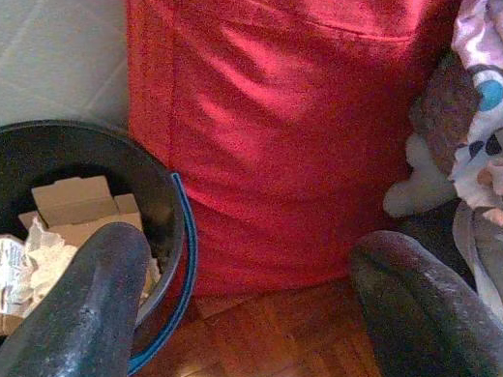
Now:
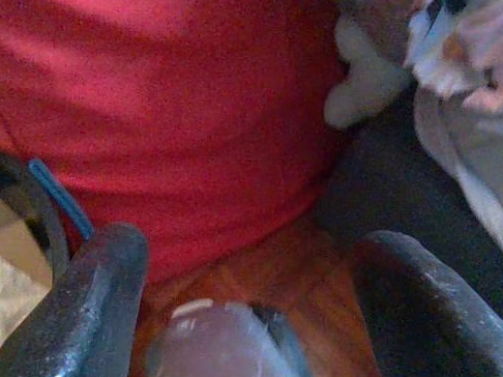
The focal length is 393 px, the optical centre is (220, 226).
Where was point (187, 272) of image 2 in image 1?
[238, 294]
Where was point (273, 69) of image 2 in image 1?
[352, 157]
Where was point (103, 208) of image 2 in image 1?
[203, 220]
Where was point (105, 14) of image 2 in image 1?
[261, 100]
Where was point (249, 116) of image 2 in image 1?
[325, 186]
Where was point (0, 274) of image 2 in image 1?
hidden
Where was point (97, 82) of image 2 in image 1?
[238, 136]
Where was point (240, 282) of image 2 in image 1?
[278, 316]
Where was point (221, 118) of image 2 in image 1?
[306, 181]
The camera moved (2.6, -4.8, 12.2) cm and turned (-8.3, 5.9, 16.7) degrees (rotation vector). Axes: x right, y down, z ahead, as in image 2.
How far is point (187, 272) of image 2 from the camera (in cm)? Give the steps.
Same point in image 1: (238, 294)
Lens distortion: small
Without the rotation = (238, 294) rotated by (8.3, -5.9, -16.7) degrees = (208, 235)
Parallax in y = 235 − 272 = -37 px
Pixels from centre = 235 − 226 = 9 px
Depth = (focal length × move down − pixels from centre × move ahead) ÷ parallax = (393 × (-4.8) − 9 × 12.2) ÷ (-37) = (-1886.4 − 109.8) ÷ (-37) = -1996.2 ÷ (-37) = 54.0 cm
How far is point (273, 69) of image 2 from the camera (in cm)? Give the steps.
Same point in image 1: (352, 157)
Lens distortion: small
Without the rotation = (352, 157) rotated by (8.3, -5.9, -16.7) degrees = (280, 69)
Parallax in x = 280 − 273 = 7 px, too small to triangulate
Depth ≈ 39.1 cm
